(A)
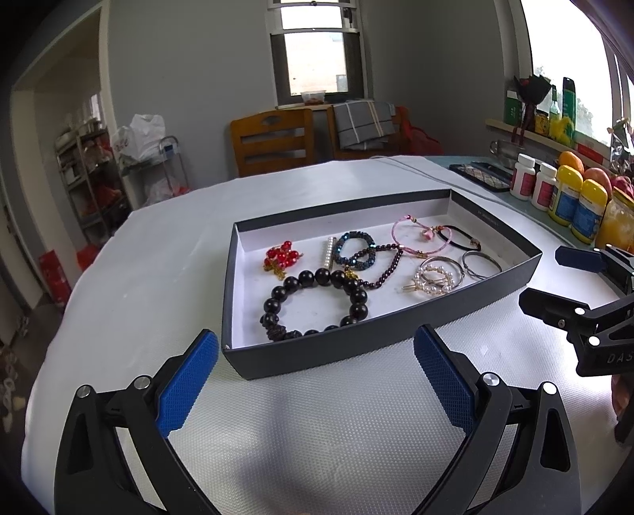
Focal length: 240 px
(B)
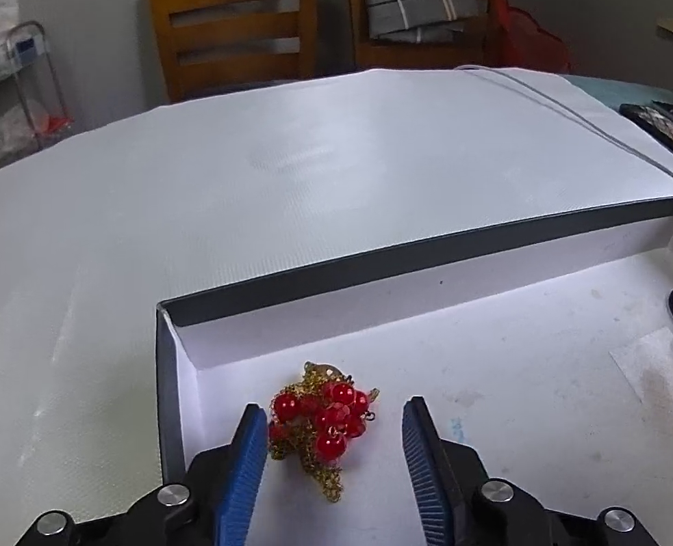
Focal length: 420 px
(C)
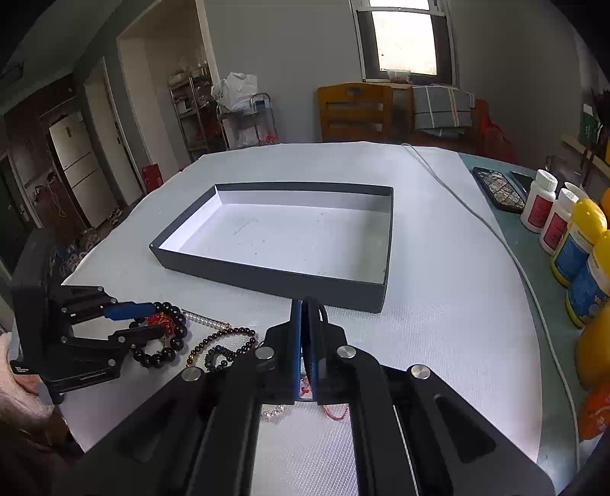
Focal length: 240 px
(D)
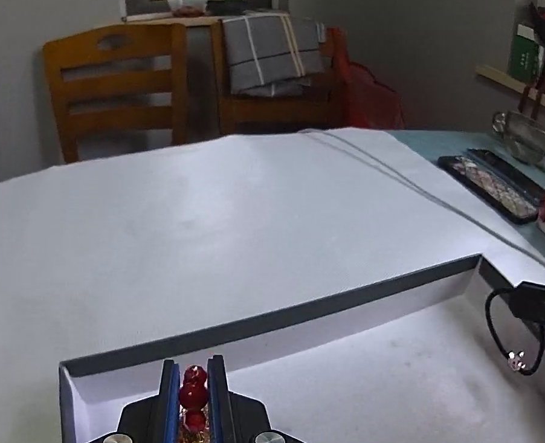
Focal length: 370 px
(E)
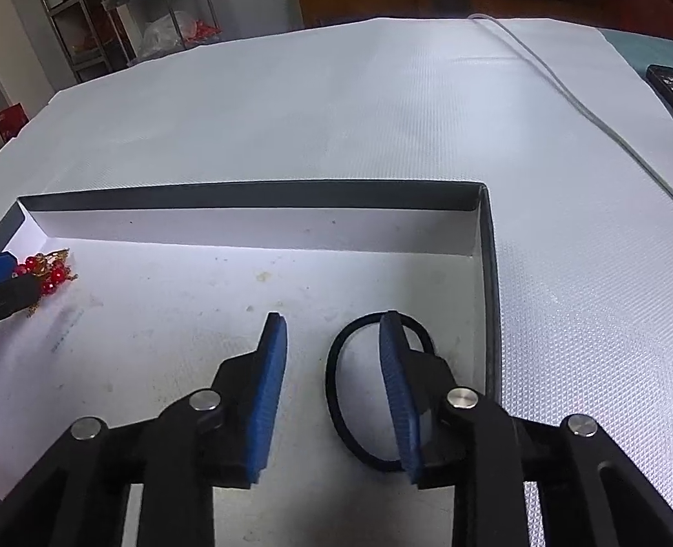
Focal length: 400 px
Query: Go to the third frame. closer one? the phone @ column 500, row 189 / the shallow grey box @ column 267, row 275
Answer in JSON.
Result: {"estimate": "shallow grey box"}
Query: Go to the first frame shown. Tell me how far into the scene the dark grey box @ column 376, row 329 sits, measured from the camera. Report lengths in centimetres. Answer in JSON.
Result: {"estimate_cm": 14.6}
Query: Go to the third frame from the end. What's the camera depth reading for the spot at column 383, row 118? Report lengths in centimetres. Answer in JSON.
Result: {"estimate_cm": 98.1}
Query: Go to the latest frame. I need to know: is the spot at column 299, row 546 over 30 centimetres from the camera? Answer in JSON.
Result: {"estimate": false}
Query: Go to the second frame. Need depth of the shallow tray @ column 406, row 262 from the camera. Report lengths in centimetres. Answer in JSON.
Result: {"estimate_cm": 15.8}
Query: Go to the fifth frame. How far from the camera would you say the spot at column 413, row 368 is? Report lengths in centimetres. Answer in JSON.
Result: {"estimate_cm": 9.3}
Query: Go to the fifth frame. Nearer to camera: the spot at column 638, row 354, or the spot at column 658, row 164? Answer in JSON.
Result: {"estimate": "spot at column 638, row 354"}
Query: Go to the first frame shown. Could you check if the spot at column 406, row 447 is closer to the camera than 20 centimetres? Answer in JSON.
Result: {"estimate": true}
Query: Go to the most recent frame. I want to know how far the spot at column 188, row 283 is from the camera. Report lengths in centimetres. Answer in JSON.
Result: {"estimate_cm": 18.7}
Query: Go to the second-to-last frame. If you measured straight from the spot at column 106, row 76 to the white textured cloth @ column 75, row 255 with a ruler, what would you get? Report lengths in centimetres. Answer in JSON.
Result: {"estimate_cm": 86.5}
